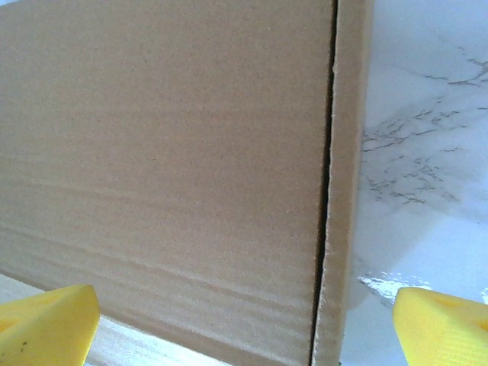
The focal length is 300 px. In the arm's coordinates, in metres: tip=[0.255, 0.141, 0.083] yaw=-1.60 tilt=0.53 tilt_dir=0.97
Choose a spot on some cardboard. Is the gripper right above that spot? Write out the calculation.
Cardboard: at (163, 123)
Going straight down, the gripper lands at: (305, 237)
Offset right in the image ≈ -0.092 m
Offset up in the image ≈ 0.059 m
Image right, in the arm's axes = (cos(yaw), sin(yaw)) = (cos(-1.60), sin(-1.60)) = (-0.029, -1.000)
Image up, in the arm's axes = (-sin(yaw), cos(yaw)) = (1.000, -0.029)
Move = offset right × image right + offset up × image up = -0.092 × (-0.029, -1.000) + 0.059 × (1.000, -0.029) = (0.062, 0.090) m
Goal = tip + move = (0.255, 0.141) + (0.062, 0.090) = (0.317, 0.231) m
Distance to move = √(0.062² + 0.090²) = 0.109 m
Lined up (within 0.02 m)? 0.109 ≥ 0.02, so no
